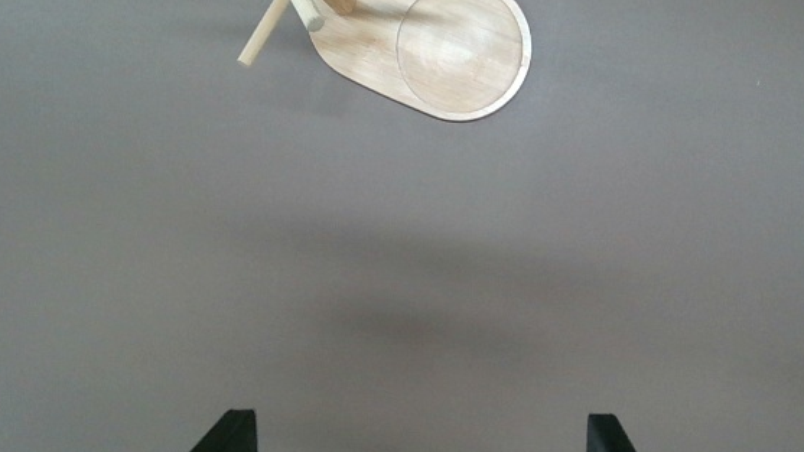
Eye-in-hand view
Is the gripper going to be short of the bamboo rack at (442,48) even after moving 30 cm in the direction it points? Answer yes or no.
Yes
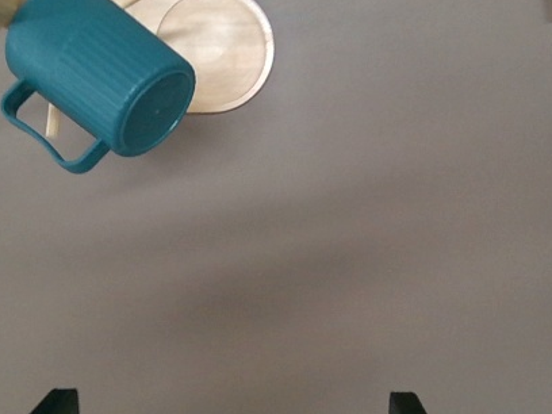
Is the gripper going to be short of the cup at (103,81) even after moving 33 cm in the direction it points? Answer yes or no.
No
